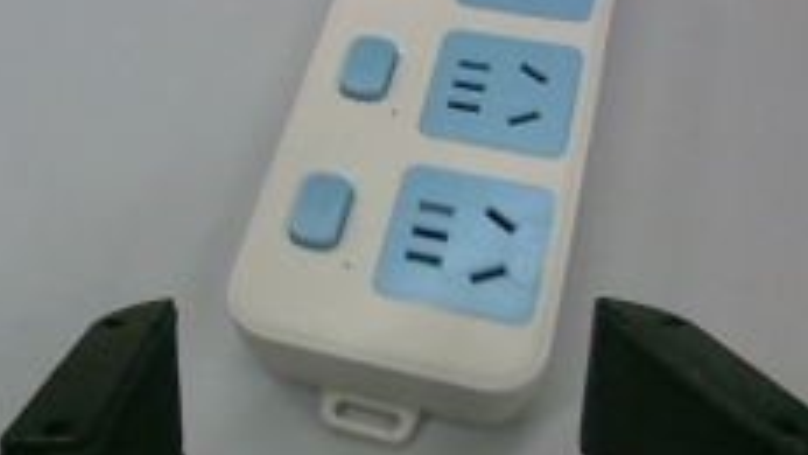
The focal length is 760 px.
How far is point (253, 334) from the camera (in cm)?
16.7
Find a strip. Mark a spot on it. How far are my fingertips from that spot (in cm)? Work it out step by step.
Where the fingertips would meet: at (386, 351), depth ≈ 11.4 cm
Strip: at (421, 145), depth ≈ 17.9 cm
Forward = object depth - fingertip depth = 17.9 - 11.4 = 6.5 cm
Right of the fingertips ≈ 1.4 cm
Down from the fingertips ≈ -4.4 cm
Distance = √(forward² + right² + down²) = √(6.5² + 1.4² + (-4.4)²) = 8.0 cm
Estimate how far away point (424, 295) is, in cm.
16.3
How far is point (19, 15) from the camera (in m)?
0.255
